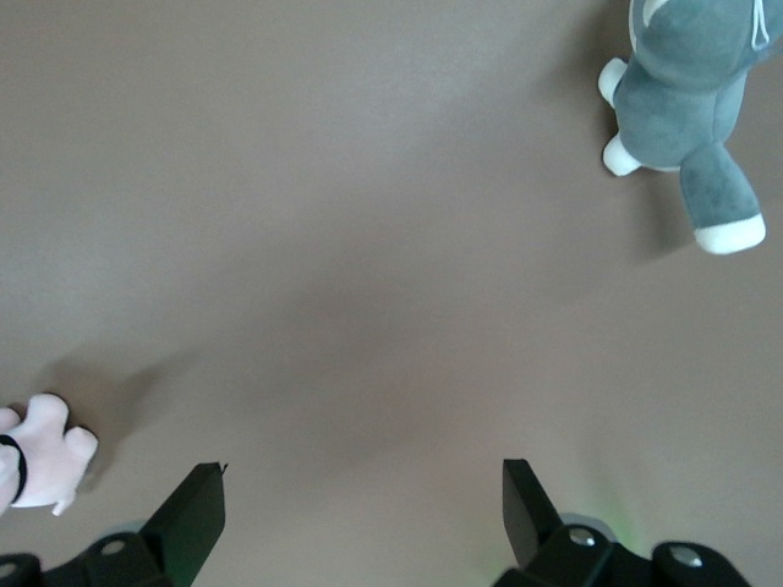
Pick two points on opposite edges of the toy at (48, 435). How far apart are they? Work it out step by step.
Real size ≈ 12.1 cm
Opposite edges: (48, 394), (48, 504)
Size in pixels = 504 − 394 = 110 px
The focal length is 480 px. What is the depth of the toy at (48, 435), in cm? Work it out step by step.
Depth = focal length × real size ÷ size in pixels = 480 × 12.1 ÷ 110 = 52.8 cm
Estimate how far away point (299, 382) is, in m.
0.560
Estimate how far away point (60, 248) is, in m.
0.503
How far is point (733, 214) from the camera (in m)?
0.399
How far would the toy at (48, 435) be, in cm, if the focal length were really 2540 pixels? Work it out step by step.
Depth = focal length × real size ÷ size in pixels = 2540 × 12.1 ÷ 110 = 279.4 cm
